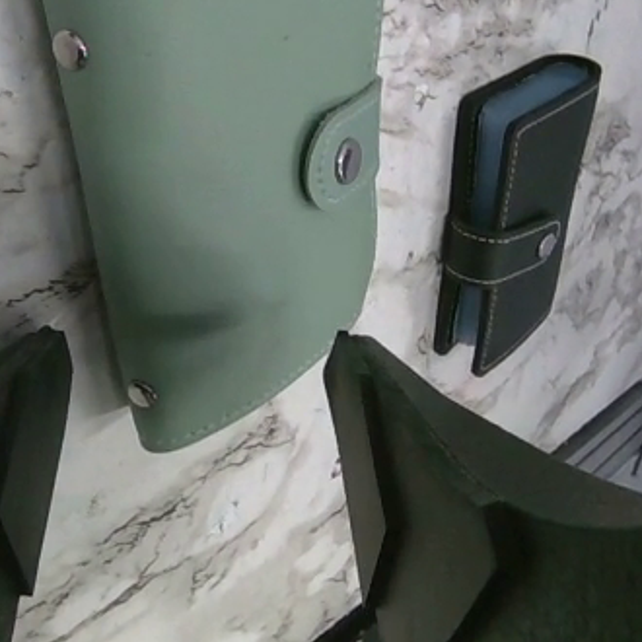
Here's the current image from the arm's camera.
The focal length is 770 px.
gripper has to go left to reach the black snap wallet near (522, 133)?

No

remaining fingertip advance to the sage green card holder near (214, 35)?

Around 2.8 centimetres

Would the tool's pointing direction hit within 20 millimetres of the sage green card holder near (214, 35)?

No

